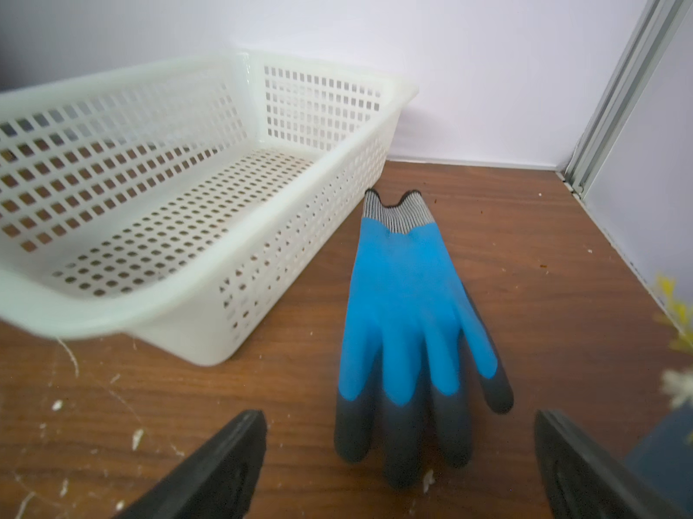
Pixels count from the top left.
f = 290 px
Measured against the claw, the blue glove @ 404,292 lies right.
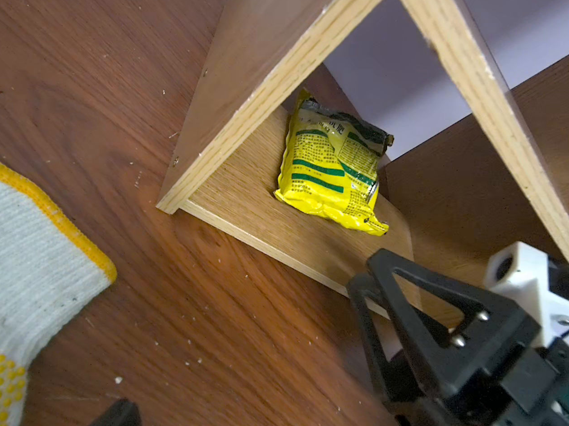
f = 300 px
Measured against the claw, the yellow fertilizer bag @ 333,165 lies right.
